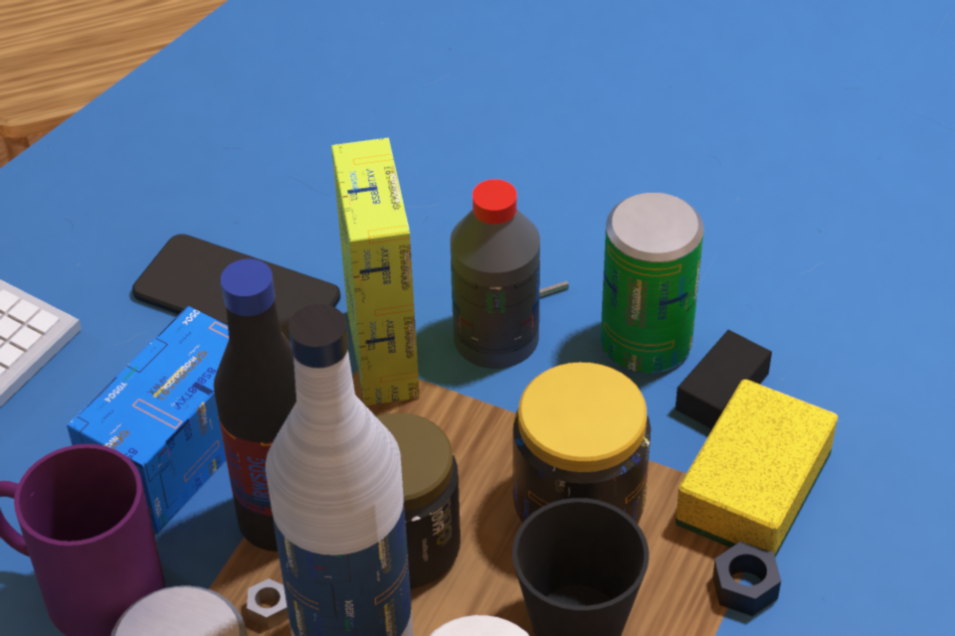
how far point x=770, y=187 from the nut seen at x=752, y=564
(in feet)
1.2 feet
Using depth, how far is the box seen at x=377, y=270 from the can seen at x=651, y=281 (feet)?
0.6 feet
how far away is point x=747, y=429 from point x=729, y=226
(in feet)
0.8 feet
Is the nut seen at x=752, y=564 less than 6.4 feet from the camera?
yes
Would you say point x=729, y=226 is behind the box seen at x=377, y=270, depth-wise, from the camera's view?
yes
